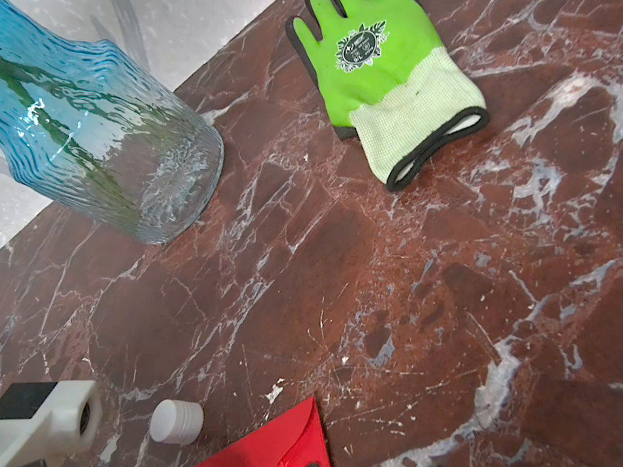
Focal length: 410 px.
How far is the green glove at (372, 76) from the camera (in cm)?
28.1
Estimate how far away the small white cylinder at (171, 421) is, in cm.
24.9
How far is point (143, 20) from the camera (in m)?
0.47
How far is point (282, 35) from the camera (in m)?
0.42
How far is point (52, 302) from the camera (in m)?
0.44
